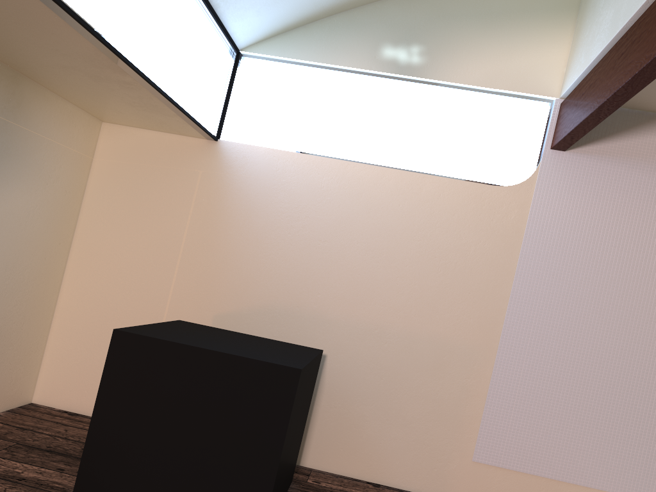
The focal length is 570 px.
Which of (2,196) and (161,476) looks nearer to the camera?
(161,476)

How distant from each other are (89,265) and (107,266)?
12 centimetres

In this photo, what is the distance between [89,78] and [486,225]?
2.35 meters

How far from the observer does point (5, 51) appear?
8.62 ft

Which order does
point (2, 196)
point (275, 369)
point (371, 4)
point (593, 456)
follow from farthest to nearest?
point (371, 4) → point (593, 456) → point (2, 196) → point (275, 369)

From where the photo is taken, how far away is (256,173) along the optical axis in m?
3.65

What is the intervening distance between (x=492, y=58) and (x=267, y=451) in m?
2.71

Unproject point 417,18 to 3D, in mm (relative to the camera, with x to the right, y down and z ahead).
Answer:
(574, -1609, 3647)

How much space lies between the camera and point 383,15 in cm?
367

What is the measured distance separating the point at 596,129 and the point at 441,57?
1.05 meters

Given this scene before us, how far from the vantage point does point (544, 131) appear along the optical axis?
350 centimetres

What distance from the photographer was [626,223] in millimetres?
3381

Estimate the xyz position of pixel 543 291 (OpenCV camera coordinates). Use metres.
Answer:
(1.30, 0.13, 3.41)

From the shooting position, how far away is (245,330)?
11.8 ft

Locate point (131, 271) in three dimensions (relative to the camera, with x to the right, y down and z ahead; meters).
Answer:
(-1.28, 0.02, 3.70)

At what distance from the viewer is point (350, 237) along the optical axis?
11.7ft

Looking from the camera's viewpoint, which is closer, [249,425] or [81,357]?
[249,425]

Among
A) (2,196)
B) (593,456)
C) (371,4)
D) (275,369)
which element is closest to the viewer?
(275,369)

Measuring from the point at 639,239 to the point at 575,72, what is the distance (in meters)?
1.05

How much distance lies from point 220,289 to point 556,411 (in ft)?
7.18

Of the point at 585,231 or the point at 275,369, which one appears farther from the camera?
the point at 585,231

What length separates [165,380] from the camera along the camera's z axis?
250 centimetres

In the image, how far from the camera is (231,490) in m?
2.47
